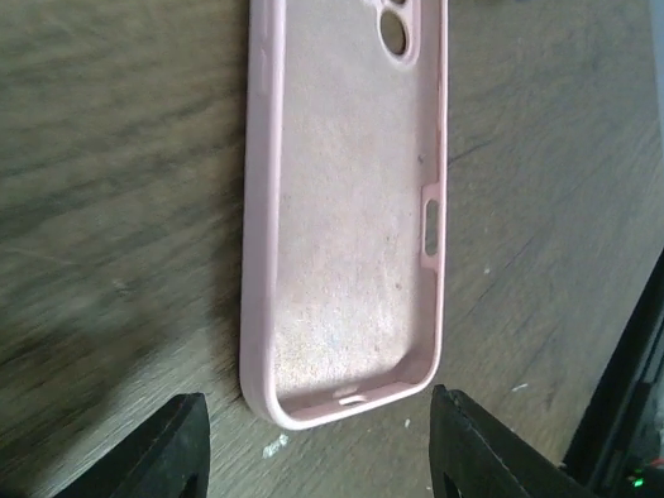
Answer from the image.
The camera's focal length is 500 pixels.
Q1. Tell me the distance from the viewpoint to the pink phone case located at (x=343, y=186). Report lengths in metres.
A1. 0.148m.

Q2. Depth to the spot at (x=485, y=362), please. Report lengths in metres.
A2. 0.220m.

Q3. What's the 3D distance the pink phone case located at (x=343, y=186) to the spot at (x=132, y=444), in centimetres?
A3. 9.7cm.

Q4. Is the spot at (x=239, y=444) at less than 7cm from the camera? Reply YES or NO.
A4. NO.

